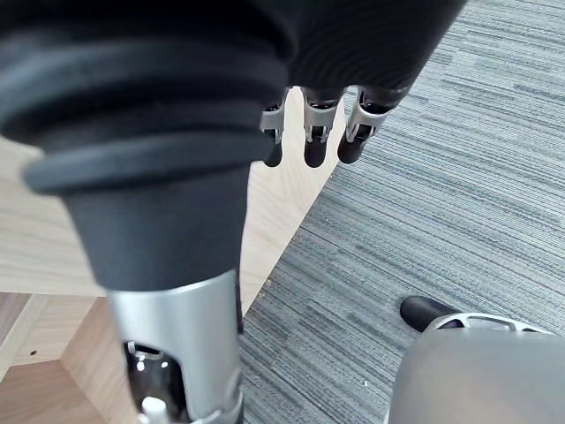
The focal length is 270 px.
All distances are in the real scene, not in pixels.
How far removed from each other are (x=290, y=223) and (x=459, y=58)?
59.2 centimetres

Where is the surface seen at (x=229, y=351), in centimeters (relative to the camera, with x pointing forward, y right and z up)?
(6.2, -1.1, -3.0)

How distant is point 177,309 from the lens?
0.052 metres

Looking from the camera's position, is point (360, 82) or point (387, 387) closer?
point (360, 82)

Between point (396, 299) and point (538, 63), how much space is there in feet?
2.090

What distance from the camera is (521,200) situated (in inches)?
20.77

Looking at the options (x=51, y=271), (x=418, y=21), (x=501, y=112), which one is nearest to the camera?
(x=418, y=21)

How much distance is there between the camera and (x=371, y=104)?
0.127 meters

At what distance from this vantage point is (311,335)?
1.885 feet

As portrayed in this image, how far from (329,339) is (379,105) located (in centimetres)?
53.6

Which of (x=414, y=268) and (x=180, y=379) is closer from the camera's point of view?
(x=180, y=379)

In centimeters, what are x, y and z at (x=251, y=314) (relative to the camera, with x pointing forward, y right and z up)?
(62.8, -5.8, -21.8)

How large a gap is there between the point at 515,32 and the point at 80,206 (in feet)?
3.156

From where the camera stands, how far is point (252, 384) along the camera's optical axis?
58.2 centimetres

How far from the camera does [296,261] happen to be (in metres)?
0.630

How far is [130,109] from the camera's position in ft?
0.137

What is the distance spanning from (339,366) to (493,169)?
1.727 ft

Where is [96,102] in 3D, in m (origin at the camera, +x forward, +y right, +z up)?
(0.040, -0.027, 0.018)

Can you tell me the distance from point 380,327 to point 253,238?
31.9cm

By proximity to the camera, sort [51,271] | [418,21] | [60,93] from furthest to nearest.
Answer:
[51,271], [418,21], [60,93]

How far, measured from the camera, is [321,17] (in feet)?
0.171

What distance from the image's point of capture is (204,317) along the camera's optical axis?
0.056 meters

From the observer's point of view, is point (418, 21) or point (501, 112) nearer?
point (418, 21)
